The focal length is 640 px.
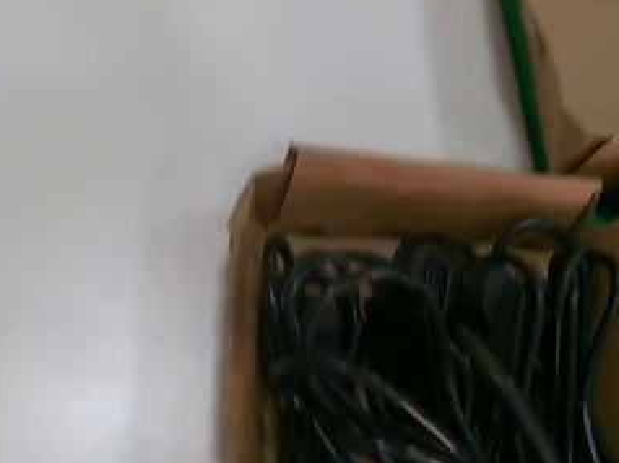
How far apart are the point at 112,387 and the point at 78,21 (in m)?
0.224

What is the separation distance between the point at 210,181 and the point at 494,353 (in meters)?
0.178

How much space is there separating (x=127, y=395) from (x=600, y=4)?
0.438 metres

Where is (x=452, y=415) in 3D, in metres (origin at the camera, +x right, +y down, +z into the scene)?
(0.063, 0.081, 0.276)

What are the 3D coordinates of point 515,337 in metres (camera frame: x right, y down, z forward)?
(0.100, 0.052, 0.308)

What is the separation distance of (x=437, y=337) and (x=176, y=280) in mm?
136

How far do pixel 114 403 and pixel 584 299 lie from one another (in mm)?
245

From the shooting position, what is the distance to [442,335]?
29.2 cm

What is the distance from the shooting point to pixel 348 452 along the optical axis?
0.271 meters

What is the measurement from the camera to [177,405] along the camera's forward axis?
11.95 inches

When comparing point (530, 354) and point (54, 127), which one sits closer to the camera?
point (530, 354)

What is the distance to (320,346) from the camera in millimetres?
297

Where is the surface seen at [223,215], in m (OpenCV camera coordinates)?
(-0.048, -0.009, 0.353)

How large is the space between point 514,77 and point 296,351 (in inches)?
10.93

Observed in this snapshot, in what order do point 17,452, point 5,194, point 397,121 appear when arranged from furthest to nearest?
point 397,121
point 5,194
point 17,452

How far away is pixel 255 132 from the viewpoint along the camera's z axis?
1.253 ft

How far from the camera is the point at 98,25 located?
39.1cm

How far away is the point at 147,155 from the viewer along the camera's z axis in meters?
0.359

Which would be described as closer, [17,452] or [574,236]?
[17,452]

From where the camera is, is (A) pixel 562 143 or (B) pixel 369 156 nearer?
(B) pixel 369 156

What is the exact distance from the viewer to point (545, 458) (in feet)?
0.788

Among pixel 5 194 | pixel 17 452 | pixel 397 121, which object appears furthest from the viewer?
pixel 397 121

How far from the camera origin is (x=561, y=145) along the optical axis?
38.1 cm
